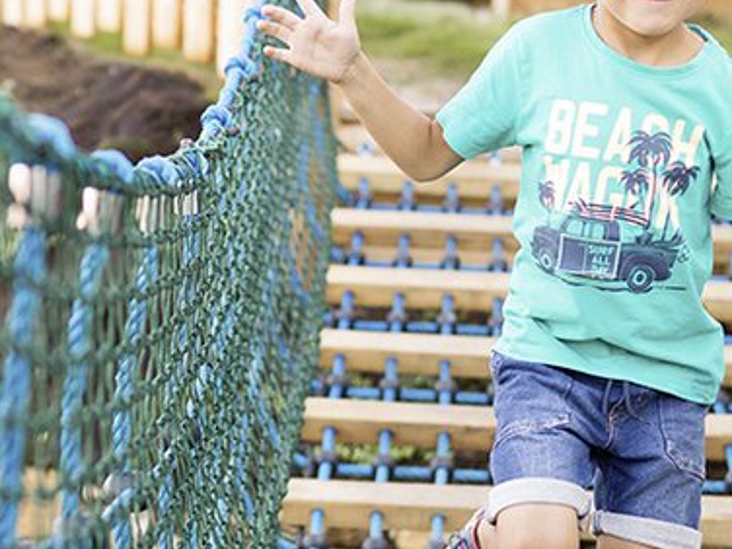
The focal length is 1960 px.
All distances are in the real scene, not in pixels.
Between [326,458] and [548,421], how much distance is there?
1.01 metres

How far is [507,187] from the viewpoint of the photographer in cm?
394

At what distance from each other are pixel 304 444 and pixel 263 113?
2.71 feet

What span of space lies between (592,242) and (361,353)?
1230mm

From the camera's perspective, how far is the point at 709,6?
648cm

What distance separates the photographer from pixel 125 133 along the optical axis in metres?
5.44

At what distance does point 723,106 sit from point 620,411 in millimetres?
357

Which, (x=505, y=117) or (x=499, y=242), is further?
(x=499, y=242)

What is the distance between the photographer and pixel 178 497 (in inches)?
75.0

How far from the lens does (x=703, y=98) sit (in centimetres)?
222

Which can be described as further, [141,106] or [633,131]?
[141,106]

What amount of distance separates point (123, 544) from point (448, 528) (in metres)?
1.40

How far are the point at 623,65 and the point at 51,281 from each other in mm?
1142

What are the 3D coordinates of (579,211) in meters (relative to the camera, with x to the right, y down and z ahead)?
(0.23, -0.07, 2.20)

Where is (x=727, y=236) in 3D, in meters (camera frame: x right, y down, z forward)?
(0.68, -0.07, 3.79)

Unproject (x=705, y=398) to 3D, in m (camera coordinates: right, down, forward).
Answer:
(0.38, 0.14, 2.24)

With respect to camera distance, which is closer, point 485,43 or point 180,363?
point 180,363

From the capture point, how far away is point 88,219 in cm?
143

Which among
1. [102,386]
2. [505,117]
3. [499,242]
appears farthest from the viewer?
[499,242]

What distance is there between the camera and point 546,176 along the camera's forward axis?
2.23m

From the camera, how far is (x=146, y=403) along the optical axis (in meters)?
1.73

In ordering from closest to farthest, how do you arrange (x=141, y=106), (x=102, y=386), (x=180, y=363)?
(x=102, y=386), (x=180, y=363), (x=141, y=106)

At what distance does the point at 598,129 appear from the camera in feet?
7.24
